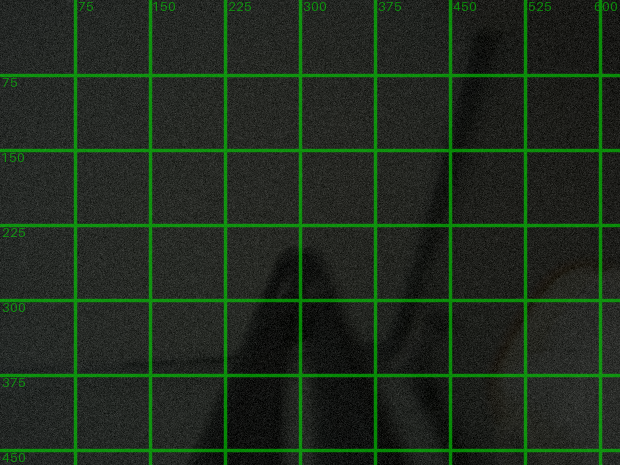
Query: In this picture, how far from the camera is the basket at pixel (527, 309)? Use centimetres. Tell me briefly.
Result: Around 42.5 centimeters.
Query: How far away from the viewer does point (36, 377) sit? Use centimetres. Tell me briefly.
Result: Its depth is about 82.5 centimeters.
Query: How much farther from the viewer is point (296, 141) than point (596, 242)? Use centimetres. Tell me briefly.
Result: My estimate is 19.3 centimeters.
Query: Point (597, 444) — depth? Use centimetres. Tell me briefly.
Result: Around 41.3 centimeters.
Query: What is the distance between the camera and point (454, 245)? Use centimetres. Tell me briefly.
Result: Maybe 82.8 centimeters.
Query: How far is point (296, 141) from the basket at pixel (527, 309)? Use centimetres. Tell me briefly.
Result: Best guess: 49.6 centimeters.
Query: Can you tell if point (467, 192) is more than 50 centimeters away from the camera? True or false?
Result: True
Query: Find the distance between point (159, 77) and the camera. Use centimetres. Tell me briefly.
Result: The camera is 57.3 centimeters from point (159, 77).
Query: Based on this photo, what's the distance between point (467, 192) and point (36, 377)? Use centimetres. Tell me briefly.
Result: Estimated: 125.5 centimeters.
